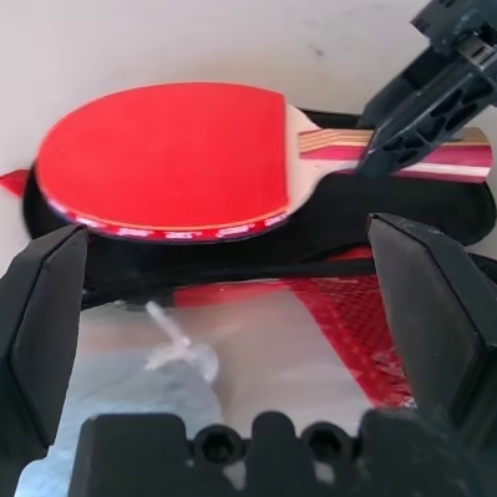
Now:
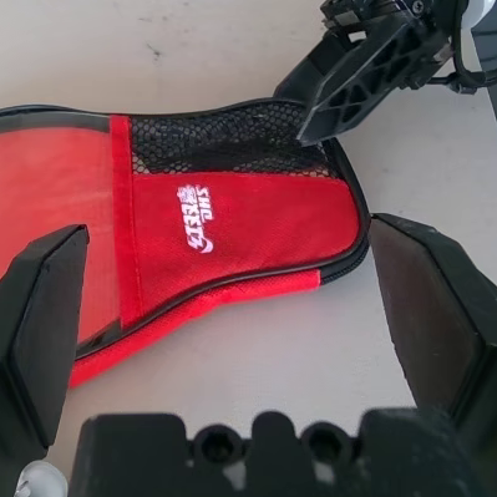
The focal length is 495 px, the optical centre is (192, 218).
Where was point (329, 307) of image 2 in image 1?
hidden
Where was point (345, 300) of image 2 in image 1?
hidden
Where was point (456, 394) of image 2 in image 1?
on the gripper
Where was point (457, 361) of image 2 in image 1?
on the gripper
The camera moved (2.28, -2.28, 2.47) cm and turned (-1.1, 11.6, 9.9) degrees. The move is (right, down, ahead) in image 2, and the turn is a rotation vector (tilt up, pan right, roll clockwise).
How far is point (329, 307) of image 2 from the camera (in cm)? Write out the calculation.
In image 1: hidden, so can't triangulate
Depth by eye ≈ 24.1 cm
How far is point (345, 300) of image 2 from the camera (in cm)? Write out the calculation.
In image 1: hidden, so can't triangulate
Depth by eye ≈ 24.3 cm
